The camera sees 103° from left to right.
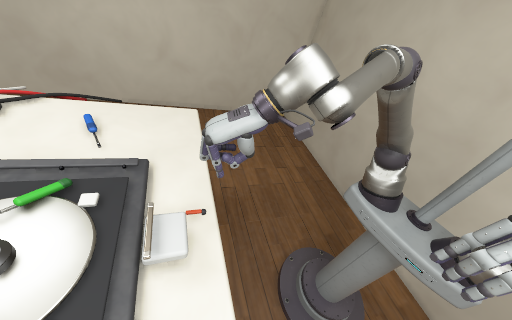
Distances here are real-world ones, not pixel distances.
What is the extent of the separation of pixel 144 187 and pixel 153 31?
1910mm

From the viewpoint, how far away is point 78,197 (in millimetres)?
549

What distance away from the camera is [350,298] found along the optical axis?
3.804ft

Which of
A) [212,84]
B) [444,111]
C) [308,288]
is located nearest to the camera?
[308,288]

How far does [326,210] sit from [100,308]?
1.698 m

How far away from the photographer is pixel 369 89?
0.346 m

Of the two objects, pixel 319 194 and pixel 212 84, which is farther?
pixel 212 84

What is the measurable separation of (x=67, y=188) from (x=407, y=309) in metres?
1.927

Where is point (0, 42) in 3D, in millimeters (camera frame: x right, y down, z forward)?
(-2095, -963, 1666)

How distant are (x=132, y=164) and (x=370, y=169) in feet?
2.826

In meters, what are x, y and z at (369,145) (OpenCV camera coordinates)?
(0.955, -0.122, 1.709)

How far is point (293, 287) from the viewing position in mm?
1217

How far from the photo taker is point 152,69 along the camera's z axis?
211.8 centimetres

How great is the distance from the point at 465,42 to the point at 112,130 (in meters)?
1.870

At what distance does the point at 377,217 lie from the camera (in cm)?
73.6

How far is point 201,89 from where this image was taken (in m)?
2.410

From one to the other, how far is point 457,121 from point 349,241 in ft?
3.501

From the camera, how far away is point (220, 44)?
7.026 feet

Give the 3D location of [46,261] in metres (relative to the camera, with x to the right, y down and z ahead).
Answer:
(-0.434, 0.210, 0.421)

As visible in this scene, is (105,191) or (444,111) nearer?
(105,191)

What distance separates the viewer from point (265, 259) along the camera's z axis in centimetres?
134.7

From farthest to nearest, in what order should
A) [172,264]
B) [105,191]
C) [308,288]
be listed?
1. [308,288]
2. [105,191]
3. [172,264]

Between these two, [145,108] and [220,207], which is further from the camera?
[220,207]
